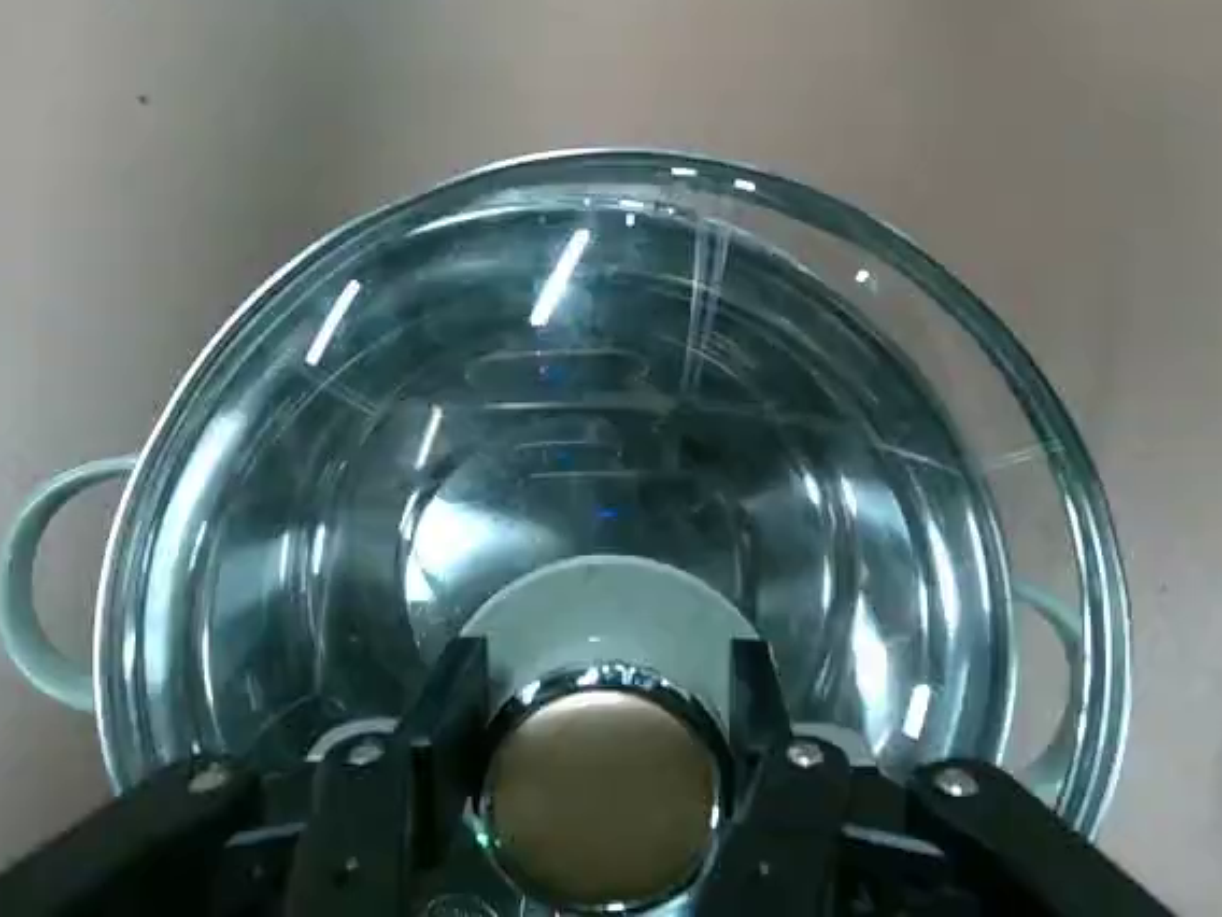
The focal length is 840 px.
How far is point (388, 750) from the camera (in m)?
0.109
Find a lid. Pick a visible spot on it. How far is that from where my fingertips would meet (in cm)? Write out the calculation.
Where the fingertips would meet: pixel (611, 683), depth ≈ 15.6 cm
Lid: pixel (678, 367), depth ≈ 22.3 cm
Forward = object depth - fingertip depth = 22.3 - 15.6 = 6.7 cm
Right of the fingertips ≈ 1.4 cm
Down from the fingertips ≈ -6.3 cm
Straight-line distance = sqrt(forward^2 + right^2 + down^2) = sqrt(6.7^2 + 1.4^2 + (-6.3)^2) = 9.3 cm
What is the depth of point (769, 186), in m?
0.197
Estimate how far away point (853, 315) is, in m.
0.208
